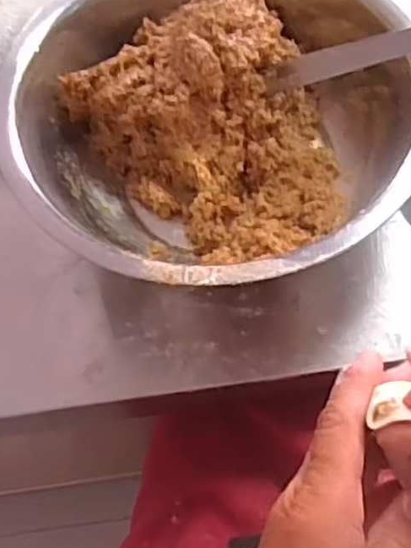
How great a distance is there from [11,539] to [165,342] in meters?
0.924

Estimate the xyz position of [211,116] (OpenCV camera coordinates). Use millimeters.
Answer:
(5, -105, 442)

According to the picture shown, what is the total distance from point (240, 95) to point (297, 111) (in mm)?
79

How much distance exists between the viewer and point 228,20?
1.430 ft

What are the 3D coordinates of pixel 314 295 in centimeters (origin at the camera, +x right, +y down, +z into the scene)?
(7.6, 1.6, 44.6)

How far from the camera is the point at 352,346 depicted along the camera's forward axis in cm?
42.5

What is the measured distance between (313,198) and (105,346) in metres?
0.178

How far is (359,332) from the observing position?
0.430 m

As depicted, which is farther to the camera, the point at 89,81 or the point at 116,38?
the point at 116,38

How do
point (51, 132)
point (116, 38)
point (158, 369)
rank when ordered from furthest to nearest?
point (116, 38)
point (51, 132)
point (158, 369)

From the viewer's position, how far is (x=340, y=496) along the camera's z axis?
234mm

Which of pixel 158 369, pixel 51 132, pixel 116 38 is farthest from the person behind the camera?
pixel 116 38

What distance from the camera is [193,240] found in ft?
1.529

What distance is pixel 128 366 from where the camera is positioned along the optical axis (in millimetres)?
432

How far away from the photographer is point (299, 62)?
1.438 ft

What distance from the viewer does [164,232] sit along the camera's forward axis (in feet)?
1.579

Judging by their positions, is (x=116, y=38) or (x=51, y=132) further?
(x=116, y=38)

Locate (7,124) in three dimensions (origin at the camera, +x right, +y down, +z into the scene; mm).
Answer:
(-126, -95, 436)

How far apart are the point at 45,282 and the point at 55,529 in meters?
0.890

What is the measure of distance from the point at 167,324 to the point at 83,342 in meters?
0.057

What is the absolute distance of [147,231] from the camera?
48.0 cm
